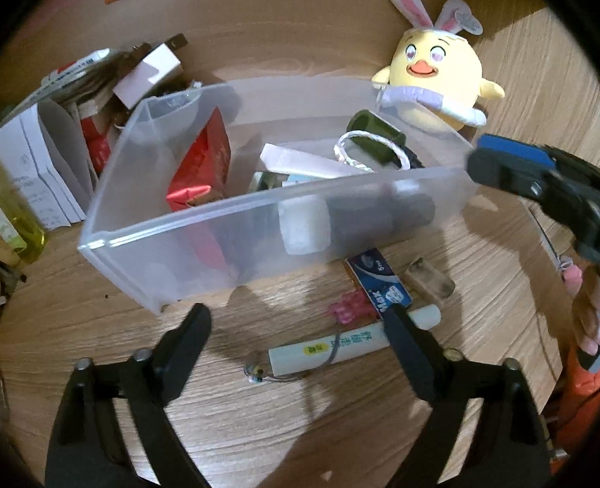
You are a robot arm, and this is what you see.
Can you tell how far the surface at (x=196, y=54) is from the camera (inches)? 8.0 in
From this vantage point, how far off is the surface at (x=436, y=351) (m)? 0.069 m
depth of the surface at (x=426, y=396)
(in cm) 5.8 cm
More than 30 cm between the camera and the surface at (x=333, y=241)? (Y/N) N
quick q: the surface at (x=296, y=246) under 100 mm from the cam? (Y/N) N
